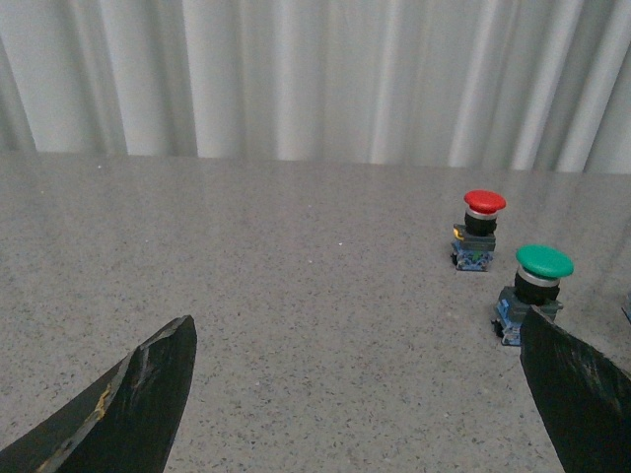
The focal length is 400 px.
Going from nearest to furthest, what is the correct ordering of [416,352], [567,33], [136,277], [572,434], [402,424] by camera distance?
[572,434]
[402,424]
[416,352]
[136,277]
[567,33]

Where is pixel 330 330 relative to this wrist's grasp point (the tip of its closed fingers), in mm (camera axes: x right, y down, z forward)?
(4, 50, 215)

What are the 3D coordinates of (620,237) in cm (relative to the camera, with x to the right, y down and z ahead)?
(37.2, -0.6, 47.4)

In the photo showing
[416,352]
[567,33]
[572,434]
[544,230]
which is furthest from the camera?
[567,33]

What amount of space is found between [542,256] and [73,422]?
0.30 m

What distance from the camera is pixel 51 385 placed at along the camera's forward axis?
26.2 cm

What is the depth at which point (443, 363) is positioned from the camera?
28.9cm

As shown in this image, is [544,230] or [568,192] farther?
[568,192]

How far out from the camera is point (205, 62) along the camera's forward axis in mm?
617

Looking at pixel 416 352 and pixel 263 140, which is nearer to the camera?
pixel 416 352

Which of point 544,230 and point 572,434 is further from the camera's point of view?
point 544,230

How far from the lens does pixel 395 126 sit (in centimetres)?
66.1

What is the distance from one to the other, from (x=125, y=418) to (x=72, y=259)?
39.5cm

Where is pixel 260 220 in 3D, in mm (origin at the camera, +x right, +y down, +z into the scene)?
(-68, -28, 490)

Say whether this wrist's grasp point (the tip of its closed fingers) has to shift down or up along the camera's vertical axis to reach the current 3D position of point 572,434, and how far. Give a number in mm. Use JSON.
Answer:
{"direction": "down", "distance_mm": 19}

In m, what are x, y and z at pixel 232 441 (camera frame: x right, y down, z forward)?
(-0.049, 0.118, 0.230)

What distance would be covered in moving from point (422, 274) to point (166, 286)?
24.6 centimetres

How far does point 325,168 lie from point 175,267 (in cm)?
36.2

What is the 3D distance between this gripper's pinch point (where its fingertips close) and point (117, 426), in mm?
56

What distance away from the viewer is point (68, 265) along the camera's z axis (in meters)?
0.39

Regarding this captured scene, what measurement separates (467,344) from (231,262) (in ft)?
0.77

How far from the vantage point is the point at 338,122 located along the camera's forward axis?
674 mm

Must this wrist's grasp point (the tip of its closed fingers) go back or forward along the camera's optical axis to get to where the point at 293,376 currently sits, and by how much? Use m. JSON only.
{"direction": "forward", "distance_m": 0.172}

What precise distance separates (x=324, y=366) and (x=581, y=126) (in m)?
0.63

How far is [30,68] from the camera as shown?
638 mm

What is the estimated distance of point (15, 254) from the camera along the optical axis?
0.41 m

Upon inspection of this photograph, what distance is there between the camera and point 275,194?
1.846 feet
